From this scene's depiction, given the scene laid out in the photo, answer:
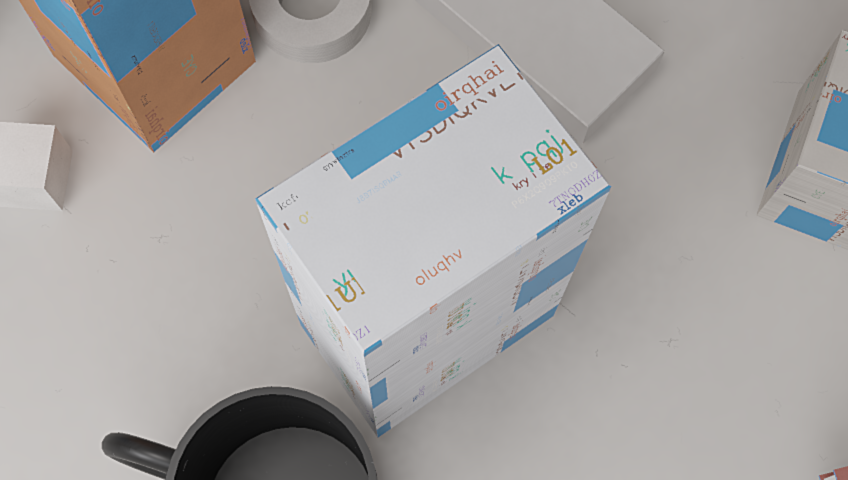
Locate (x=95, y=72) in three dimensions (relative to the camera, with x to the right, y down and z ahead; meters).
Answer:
(-0.144, -0.073, 0.532)

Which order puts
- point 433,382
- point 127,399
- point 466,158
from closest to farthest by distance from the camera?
point 466,158
point 433,382
point 127,399

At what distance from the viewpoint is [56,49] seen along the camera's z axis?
572 mm

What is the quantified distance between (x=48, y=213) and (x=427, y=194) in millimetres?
253

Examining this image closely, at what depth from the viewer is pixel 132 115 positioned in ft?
1.785

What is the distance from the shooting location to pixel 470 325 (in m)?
0.451

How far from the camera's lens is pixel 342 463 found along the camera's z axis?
0.535m

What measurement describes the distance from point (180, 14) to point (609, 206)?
0.712ft

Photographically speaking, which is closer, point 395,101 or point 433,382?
point 433,382

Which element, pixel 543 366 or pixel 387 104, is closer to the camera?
pixel 543 366

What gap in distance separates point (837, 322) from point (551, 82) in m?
0.173

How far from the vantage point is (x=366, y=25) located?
0.600 m

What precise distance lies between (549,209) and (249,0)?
25.5 cm

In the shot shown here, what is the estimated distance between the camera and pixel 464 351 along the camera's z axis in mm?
491

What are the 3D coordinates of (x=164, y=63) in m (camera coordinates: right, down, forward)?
(-0.113, -0.077, 0.529)

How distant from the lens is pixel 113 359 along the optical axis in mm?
553

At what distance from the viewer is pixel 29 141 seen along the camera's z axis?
0.552m
